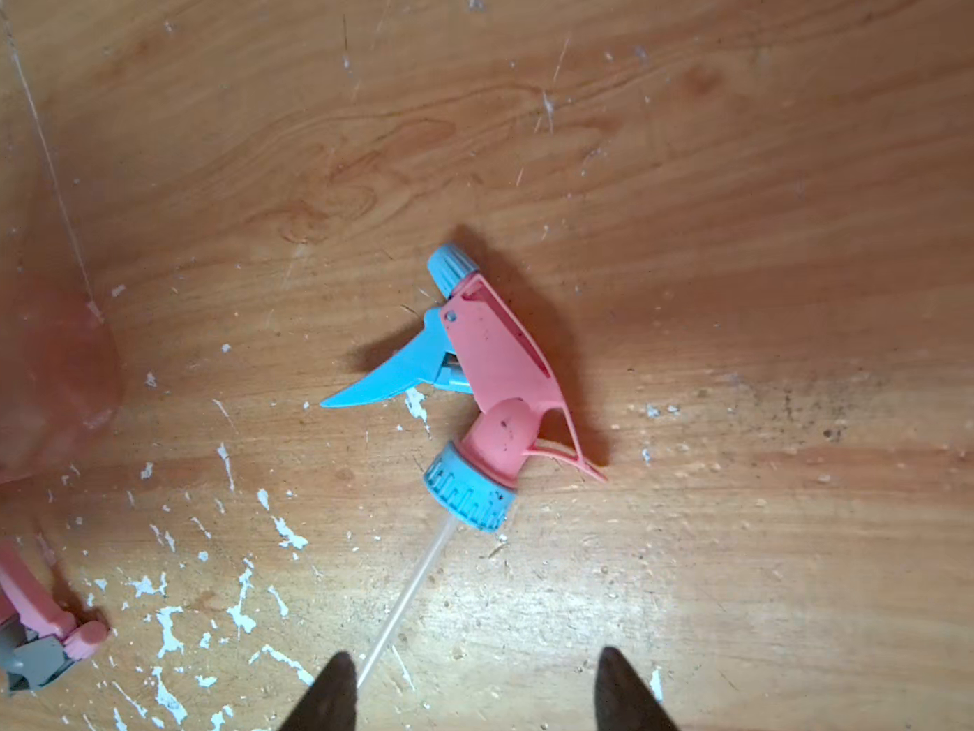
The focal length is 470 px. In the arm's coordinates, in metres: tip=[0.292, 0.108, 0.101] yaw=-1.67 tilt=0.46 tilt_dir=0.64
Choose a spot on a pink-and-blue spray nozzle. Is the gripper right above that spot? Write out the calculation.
Pink-and-blue spray nozzle: at (476, 353)
Going straight down, the gripper lands at: (554, 523)
Offset right in the picture ≈ -0.025 m
Offset up in the picture ≈ 0.060 m
Picture right, in the arm's axes = (cos(yaw), sin(yaw)) = (cos(-1.67), sin(-1.67)) = (-0.099, -0.995)
Picture up, in the arm's axes = (-sin(yaw), cos(yaw)) = (0.995, -0.099)
Move = offset right · picture right + offset up · picture up = -0.025 · (-0.099, -0.995) + 0.060 · (0.995, -0.099) = (0.062, 0.019) m
New position = tip + move = (0.292, 0.108) + (0.062, 0.019) = (0.354, 0.127) m
Distance to move = √(0.062² + 0.019²) = 0.065 m
Lined up (within 0.02 m)? 0.065 ≥ 0.02, so no
